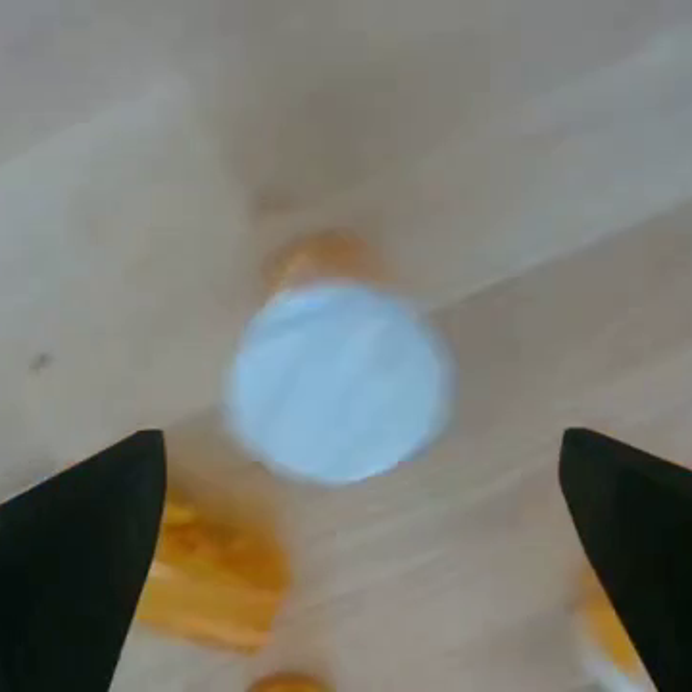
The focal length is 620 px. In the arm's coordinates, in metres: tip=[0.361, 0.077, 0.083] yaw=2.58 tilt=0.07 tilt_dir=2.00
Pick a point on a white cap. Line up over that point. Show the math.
White cap: at (341, 368)
Spot straight below the gripper: (351, 398)
Offset right in the image ≈ -0.002 m
Offset up in the image ≈ 0.007 m
Image right, in the arm's axes = (cos(yaw), sin(yaw)) = (cos(2.58), sin(2.58)) = (-0.846, 0.533)
Image up, in the arm's axes = (-sin(yaw), cos(yaw)) = (-0.533, -0.846)
Move = offset right × image right + offset up × image up = -0.002 × (-0.846, 0.533) + 0.007 × (-0.533, -0.846) = (-0.002, -0.007) m
Target = tip + move = (0.361, 0.077) + (-0.002, -0.007) = (0.359, 0.070) m
Distance to move = √((-0.002)² + (-0.007)²) = 0.007 m
Lined up already (within 0.02 m)? 0.007 < 0.02, so yes
